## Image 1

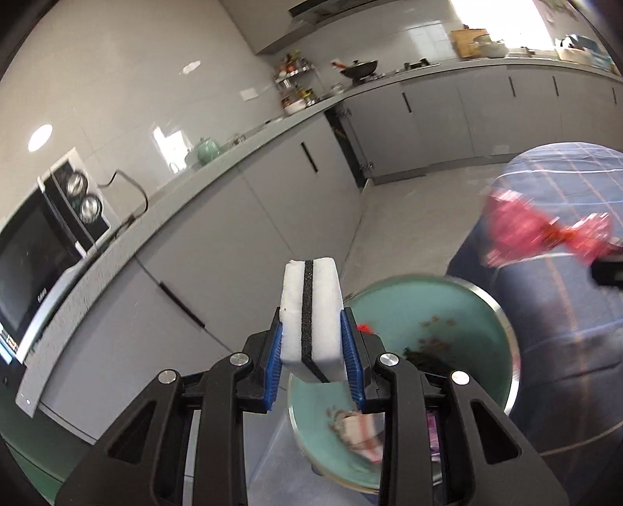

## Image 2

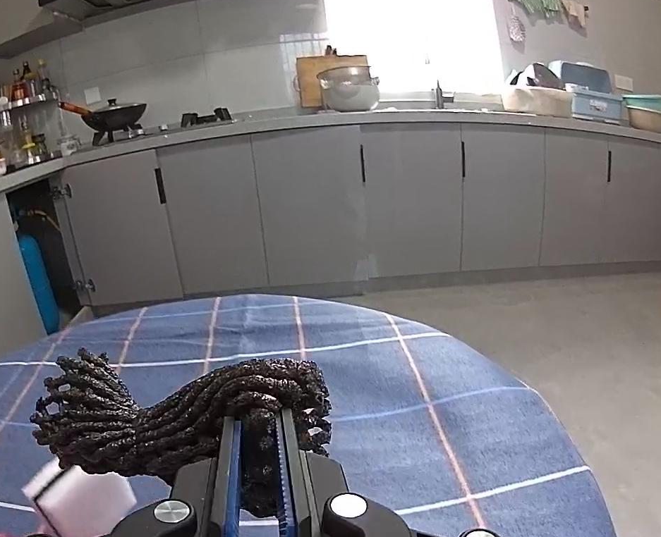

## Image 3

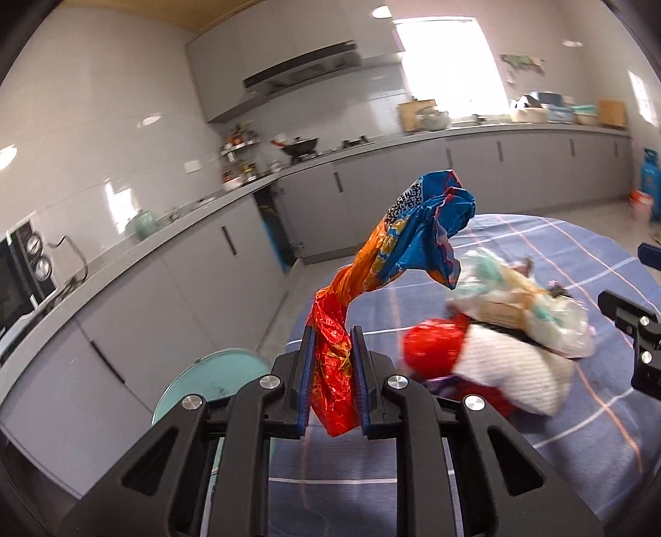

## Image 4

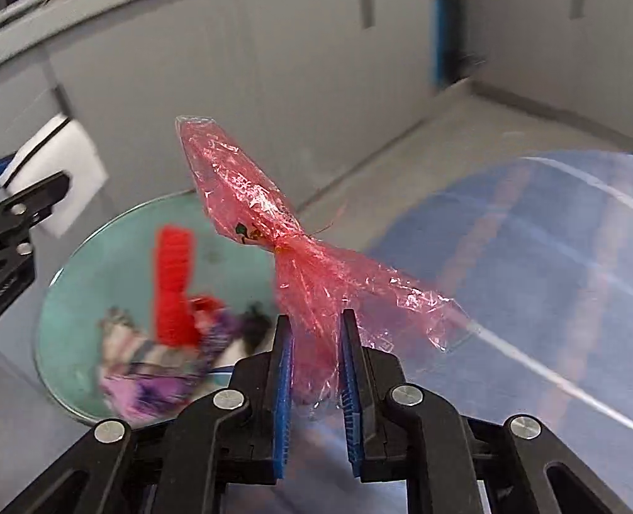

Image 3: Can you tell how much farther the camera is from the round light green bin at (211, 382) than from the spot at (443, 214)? 272 millimeters
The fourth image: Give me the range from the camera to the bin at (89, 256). 311 millimeters
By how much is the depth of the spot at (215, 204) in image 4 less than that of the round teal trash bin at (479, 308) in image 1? 41 millimeters
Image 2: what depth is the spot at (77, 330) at 435 millimeters
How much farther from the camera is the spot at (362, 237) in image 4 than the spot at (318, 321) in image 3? 995 millimeters
